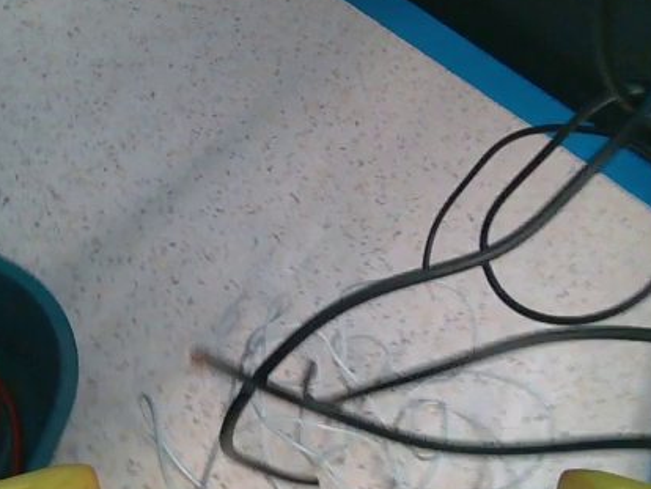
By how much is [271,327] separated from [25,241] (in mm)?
124

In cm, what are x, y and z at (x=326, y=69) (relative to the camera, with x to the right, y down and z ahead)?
(0.0, -12.2, 43.6)

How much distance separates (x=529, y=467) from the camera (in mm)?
308

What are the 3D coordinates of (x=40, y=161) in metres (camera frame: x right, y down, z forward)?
(-0.148, -0.043, 0.316)

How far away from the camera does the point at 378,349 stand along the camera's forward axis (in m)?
0.32

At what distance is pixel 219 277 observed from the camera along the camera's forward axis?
1.024 feet

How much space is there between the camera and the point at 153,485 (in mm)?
245

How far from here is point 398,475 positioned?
0.28 m

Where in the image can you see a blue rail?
(507, 80)

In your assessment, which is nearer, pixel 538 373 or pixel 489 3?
pixel 538 373

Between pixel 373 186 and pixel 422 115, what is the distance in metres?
0.09

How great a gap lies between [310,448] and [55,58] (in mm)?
265

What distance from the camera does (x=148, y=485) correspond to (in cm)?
24.5

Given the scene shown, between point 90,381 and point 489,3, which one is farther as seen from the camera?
point 489,3

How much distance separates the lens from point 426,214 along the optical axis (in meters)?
0.39

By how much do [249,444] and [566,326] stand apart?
21.4cm

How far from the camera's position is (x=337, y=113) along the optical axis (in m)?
0.41

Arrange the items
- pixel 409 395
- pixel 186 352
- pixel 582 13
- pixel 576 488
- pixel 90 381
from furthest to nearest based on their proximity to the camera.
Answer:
pixel 582 13 > pixel 409 395 > pixel 186 352 > pixel 90 381 > pixel 576 488
